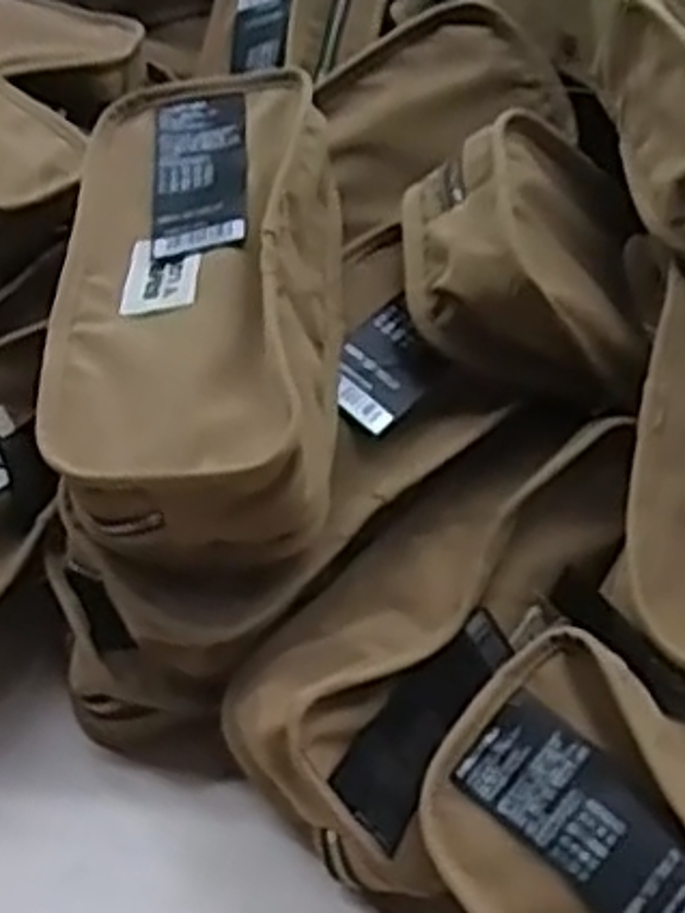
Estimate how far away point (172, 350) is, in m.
0.398
